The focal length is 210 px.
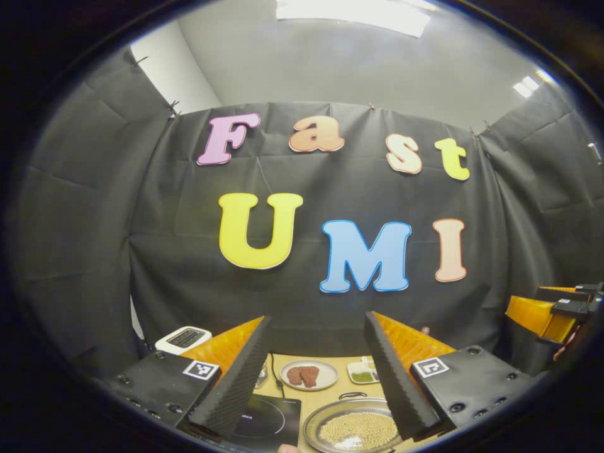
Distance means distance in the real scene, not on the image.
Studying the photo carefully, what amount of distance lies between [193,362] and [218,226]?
2.674 feet

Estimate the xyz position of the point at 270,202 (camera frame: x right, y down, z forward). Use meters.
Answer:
(-0.129, -0.113, 0.816)

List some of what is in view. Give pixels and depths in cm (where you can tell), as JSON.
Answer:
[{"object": "plate", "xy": [309, 375], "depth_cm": 55.9}, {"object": "induction cooktop", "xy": [266, 418]}, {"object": "pot", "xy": [351, 428]}]

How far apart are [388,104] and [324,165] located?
7.453 feet

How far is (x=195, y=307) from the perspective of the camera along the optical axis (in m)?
0.776

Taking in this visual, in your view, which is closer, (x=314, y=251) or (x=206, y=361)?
(x=206, y=361)

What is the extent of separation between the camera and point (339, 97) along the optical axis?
2.193 meters

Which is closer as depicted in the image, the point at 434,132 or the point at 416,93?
the point at 434,132

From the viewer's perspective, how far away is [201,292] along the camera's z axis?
784 millimetres

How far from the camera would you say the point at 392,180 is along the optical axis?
2.627 feet

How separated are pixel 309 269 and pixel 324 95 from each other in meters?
2.707

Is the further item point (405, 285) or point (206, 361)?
point (405, 285)

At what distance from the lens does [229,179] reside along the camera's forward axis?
33.47 inches

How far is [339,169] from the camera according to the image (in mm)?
826

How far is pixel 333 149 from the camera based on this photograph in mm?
866

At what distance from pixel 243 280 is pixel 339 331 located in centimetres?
47.2

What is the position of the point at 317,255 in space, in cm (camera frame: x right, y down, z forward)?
(6.0, 12.8, 78.2)

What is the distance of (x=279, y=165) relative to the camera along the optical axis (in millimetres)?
850
